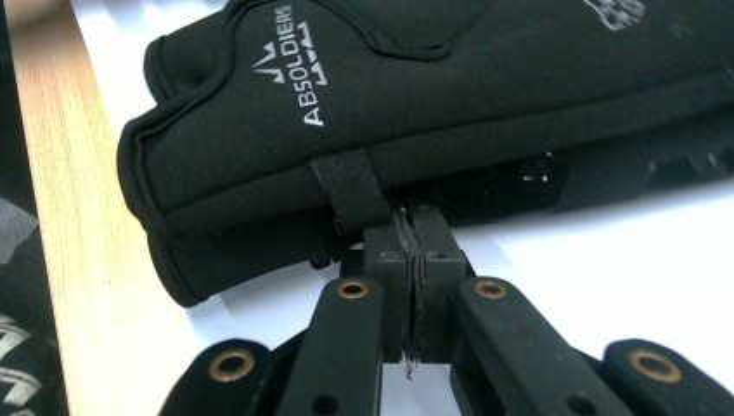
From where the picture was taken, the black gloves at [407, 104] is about 85 mm away.
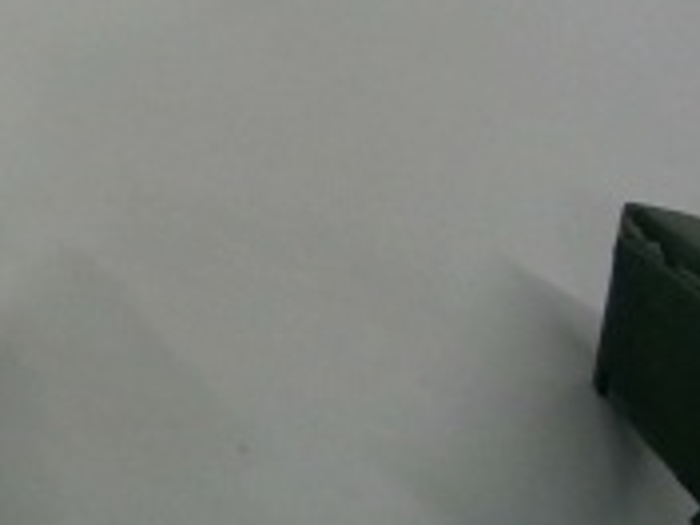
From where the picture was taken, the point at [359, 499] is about 100 mm away.
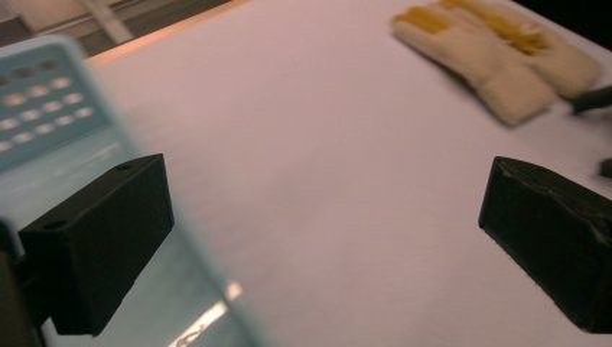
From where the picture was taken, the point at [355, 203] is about 258 mm away.
